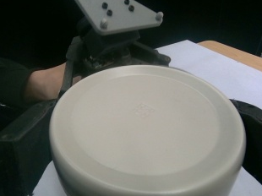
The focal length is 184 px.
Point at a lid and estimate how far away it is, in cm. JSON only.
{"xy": [148, 123], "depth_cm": 7.2}
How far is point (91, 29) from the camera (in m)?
0.15
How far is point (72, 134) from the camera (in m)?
0.07
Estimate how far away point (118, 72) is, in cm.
9.6
